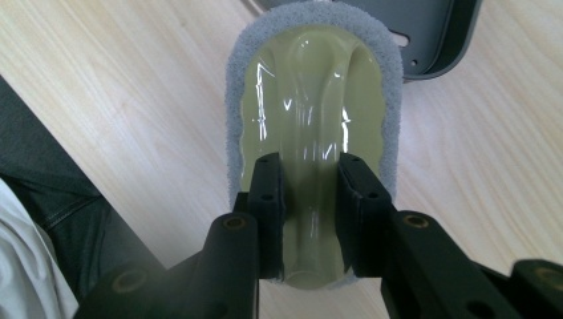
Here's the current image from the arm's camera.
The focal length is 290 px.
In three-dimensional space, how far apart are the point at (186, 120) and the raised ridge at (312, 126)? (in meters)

That's roughly 0.166m.

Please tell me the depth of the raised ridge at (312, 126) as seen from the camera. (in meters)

Looks like 0.096m.

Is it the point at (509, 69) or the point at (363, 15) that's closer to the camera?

The point at (363, 15) is in front.

